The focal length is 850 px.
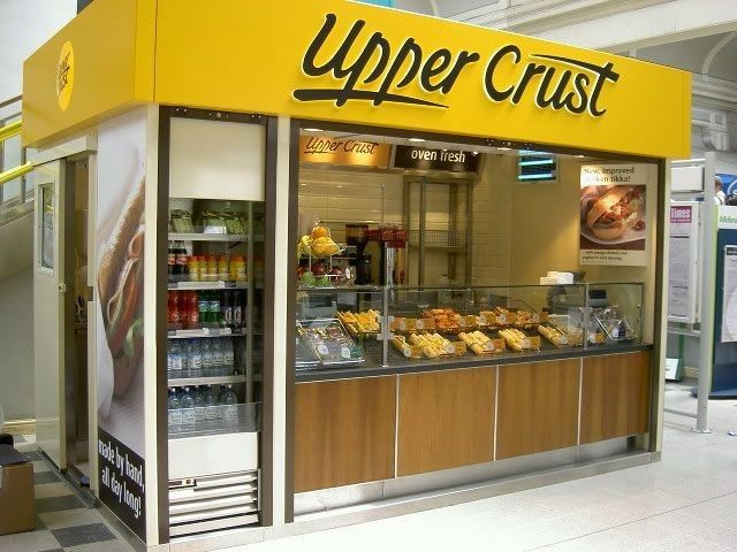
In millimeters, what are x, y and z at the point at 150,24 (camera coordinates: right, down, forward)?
(-1052, -1213, 4117)

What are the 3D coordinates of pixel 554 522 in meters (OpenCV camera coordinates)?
(1.11, 1.48, 5.12)

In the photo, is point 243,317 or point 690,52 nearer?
point 243,317

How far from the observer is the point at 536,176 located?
27.8ft

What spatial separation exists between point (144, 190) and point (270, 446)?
5.06ft

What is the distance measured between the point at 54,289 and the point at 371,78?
8.80 ft

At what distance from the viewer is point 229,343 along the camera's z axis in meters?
4.93

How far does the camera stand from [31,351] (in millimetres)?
7375

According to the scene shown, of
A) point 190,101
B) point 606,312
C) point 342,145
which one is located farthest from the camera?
point 342,145

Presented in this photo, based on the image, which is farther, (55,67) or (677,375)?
(677,375)

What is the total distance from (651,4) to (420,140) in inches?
143

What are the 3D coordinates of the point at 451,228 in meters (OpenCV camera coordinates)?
(0.95, -0.54, 9.67)

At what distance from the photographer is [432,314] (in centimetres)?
577

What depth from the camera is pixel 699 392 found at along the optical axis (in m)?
7.73

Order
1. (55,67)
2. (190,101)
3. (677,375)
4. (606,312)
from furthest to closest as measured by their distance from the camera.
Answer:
1. (677,375)
2. (606,312)
3. (55,67)
4. (190,101)

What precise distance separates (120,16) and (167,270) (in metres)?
1.30

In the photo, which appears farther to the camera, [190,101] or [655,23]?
[655,23]

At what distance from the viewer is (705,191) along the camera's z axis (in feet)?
24.8

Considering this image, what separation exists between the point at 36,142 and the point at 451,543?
403cm

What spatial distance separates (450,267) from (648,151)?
3.67 meters

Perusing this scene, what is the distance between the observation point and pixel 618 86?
20.0 feet

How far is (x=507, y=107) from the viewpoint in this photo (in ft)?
18.1

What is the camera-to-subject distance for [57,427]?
591 cm
